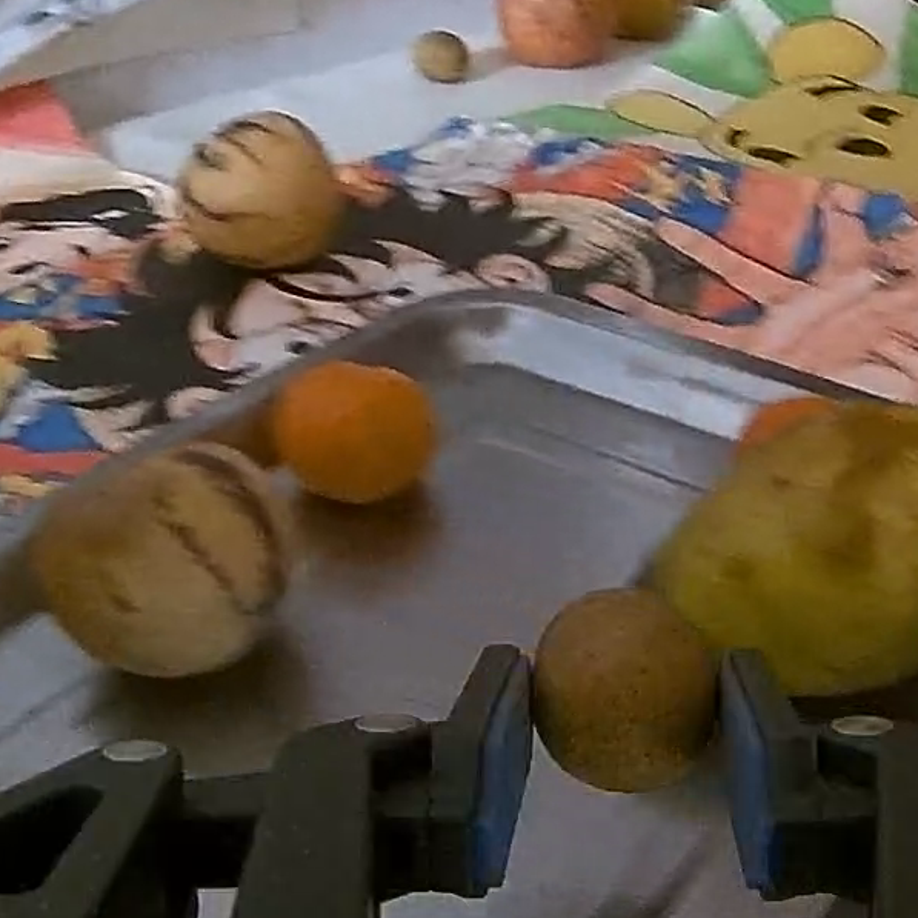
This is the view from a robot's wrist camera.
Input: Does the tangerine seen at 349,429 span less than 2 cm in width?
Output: nope
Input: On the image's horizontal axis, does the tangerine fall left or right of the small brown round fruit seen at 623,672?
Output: left
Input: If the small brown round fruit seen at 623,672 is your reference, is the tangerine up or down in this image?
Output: up
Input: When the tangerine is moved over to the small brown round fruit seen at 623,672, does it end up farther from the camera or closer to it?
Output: closer
